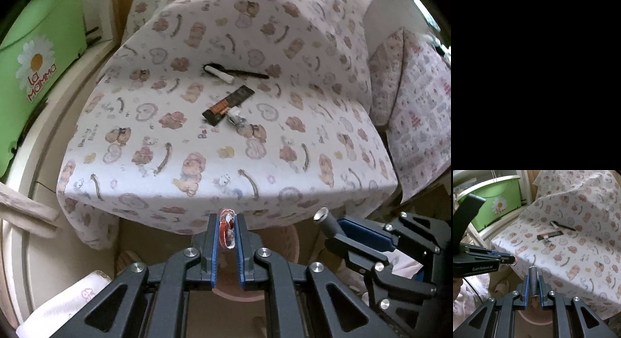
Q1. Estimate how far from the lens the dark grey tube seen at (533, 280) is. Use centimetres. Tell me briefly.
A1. 11.6 centimeters from the camera.

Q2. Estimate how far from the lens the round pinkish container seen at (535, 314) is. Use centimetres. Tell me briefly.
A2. 39.0 centimeters from the camera.

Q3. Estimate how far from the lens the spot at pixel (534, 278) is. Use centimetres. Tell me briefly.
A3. 11.8 centimeters from the camera.

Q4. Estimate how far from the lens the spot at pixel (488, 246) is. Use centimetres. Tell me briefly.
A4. 40.4 centimeters from the camera.

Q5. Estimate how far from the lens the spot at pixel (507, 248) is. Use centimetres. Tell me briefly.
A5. 26.4 centimeters from the camera.

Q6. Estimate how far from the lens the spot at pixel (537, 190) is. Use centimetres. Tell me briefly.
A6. 41.6 centimeters from the camera.

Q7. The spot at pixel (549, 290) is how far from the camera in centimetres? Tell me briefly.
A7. Its depth is about 8.3 centimeters.

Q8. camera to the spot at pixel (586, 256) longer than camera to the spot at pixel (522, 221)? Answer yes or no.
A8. no

